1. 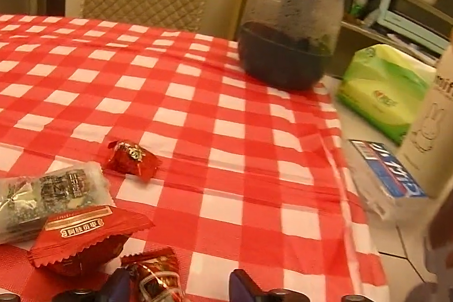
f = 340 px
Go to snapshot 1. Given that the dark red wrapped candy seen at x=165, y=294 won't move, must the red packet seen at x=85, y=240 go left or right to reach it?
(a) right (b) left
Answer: a
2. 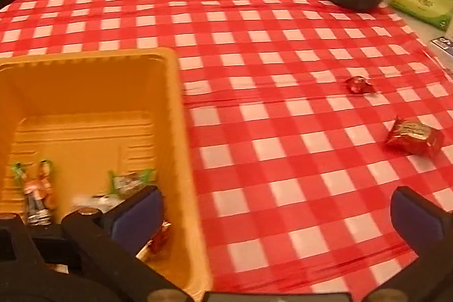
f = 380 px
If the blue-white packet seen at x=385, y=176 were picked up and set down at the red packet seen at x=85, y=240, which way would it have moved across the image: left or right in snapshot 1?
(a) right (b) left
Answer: b
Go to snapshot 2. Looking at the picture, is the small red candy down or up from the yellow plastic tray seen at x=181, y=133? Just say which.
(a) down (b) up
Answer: b
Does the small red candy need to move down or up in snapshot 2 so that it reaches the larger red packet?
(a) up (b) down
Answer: b
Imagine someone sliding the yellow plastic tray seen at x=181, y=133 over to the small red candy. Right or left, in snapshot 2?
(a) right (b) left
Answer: a
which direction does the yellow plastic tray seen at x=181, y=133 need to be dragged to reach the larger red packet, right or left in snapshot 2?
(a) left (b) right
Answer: b
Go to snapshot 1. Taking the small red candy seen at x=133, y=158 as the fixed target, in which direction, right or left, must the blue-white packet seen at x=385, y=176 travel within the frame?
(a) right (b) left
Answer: b
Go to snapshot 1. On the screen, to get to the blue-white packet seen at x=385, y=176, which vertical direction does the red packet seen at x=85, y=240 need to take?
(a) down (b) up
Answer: b
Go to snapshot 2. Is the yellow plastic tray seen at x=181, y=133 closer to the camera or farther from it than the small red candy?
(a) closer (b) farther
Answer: a
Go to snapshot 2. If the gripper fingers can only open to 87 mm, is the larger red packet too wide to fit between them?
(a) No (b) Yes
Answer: a
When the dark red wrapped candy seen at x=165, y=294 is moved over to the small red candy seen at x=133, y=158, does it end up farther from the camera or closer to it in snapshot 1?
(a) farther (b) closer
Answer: a
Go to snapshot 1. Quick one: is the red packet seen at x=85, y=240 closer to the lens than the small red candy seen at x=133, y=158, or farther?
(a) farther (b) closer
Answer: b
